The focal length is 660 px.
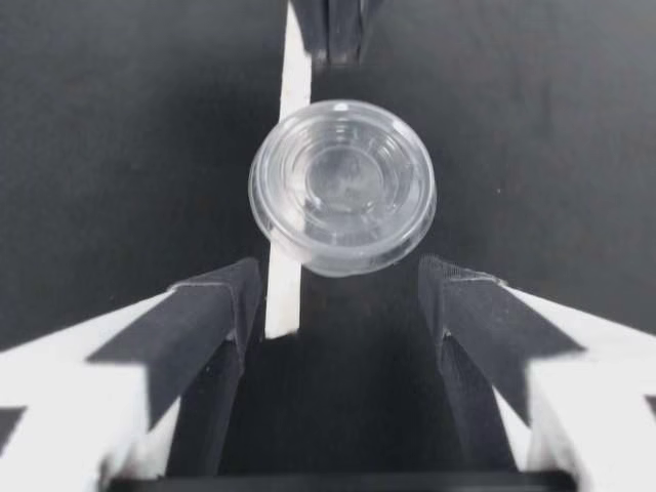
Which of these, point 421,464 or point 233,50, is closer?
point 421,464

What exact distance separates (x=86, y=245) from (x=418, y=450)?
103 millimetres

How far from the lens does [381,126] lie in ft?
0.58

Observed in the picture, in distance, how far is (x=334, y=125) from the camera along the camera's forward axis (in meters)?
0.18

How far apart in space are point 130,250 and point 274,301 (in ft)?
0.14

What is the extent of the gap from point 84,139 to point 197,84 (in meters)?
0.04

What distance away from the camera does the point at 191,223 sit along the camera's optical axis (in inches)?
7.13

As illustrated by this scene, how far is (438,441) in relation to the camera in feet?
0.54

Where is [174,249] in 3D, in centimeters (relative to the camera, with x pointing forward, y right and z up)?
(17.8, -4.7, -0.2)

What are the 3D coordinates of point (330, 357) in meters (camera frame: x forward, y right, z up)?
(0.170, -0.005, -0.030)

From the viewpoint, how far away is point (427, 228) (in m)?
0.18

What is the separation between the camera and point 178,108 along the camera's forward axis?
0.643 feet

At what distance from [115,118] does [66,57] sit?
0.03m

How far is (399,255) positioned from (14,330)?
101 millimetres

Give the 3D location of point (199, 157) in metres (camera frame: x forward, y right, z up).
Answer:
(0.190, -0.043, 0.025)

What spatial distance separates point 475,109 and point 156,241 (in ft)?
0.34

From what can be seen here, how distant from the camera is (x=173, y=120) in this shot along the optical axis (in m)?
0.19

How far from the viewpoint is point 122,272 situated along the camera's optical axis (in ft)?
0.57

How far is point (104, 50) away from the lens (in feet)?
0.66
